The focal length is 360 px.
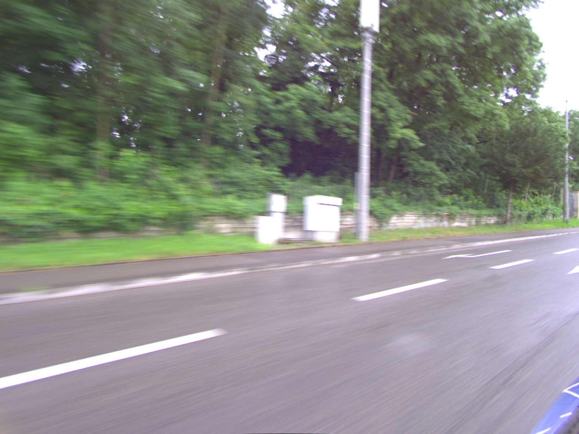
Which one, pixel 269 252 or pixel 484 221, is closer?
pixel 269 252

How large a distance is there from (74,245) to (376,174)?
23386 millimetres

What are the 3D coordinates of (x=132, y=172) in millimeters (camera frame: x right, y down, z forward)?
(-5548, -1526, 12670)

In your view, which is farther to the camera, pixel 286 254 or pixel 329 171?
pixel 329 171

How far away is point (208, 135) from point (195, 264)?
28.7 ft

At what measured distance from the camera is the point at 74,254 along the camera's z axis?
29.2 ft

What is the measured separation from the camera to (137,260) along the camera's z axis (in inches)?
372

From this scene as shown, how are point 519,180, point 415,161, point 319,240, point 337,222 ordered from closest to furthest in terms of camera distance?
point 319,240 → point 337,222 → point 415,161 → point 519,180

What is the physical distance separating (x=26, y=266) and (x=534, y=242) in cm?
2056

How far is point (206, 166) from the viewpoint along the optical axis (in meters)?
16.1

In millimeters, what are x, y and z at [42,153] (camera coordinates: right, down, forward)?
(-8517, -2106, 12269)

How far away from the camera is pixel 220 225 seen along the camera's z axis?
13.4m

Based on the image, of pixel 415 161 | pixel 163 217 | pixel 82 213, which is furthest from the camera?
pixel 415 161

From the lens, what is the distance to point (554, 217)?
122 ft

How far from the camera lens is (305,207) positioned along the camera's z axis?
16.1m

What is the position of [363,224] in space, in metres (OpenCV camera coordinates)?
(3.26, 0.31, 15.94)

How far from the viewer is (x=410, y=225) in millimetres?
20923

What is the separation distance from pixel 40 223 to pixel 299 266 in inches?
277

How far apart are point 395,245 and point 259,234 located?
5.50 metres

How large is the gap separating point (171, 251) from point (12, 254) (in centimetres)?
364

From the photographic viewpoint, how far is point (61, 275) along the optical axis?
7.57m

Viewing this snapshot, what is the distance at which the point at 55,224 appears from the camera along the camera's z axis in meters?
9.92

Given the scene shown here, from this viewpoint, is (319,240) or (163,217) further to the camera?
(319,240)
